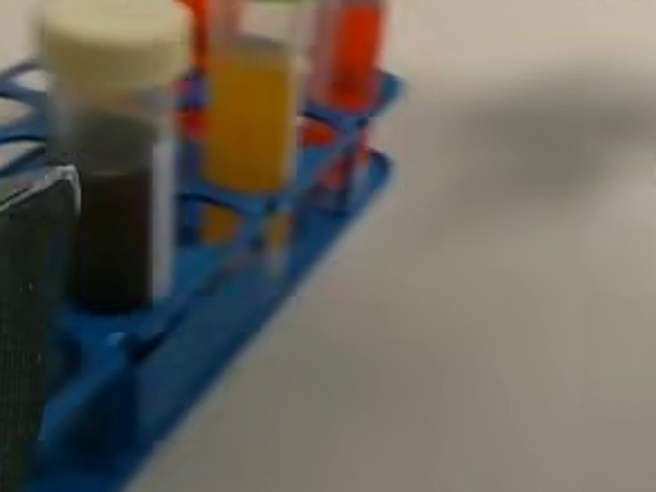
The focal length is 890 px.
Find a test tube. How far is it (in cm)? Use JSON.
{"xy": [113, 43], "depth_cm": 21.2}
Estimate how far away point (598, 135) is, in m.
0.422
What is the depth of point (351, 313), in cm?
29.1
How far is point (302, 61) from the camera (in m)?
0.269
